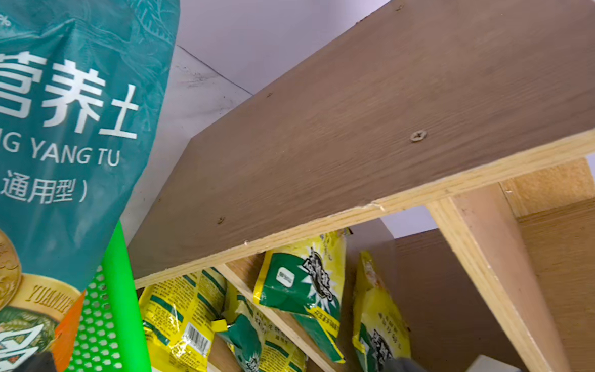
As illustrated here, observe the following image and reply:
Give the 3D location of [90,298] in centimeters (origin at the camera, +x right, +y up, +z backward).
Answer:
(-17.5, -9.0, -26.0)

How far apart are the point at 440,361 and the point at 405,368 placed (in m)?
0.38

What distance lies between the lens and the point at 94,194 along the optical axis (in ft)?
0.57

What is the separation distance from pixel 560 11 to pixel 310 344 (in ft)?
0.89

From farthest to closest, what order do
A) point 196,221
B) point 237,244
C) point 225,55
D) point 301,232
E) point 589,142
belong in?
point 225,55 > point 196,221 > point 237,244 > point 301,232 > point 589,142

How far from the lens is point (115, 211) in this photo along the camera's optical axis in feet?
0.62

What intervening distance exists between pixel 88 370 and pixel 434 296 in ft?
1.35

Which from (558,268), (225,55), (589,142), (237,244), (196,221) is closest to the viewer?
(589,142)

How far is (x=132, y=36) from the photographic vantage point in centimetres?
17.7

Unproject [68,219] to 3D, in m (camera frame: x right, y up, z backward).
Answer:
(-0.125, -0.018, -0.164)

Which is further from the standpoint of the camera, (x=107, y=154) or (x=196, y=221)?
(x=196, y=221)

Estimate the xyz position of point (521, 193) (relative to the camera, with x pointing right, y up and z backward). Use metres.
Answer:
(0.262, -0.008, -0.482)

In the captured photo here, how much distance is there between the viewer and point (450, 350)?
0.43m

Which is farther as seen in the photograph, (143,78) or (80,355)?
(80,355)

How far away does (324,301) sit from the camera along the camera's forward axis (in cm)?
31.1

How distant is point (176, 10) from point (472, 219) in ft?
0.70

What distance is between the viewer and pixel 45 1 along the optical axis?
0.14 m

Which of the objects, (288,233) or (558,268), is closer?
(288,233)

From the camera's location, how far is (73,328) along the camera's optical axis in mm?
208

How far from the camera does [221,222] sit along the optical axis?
278 mm

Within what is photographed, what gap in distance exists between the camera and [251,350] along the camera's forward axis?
39.8cm

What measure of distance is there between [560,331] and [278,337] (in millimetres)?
287

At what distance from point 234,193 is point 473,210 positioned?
0.17 m
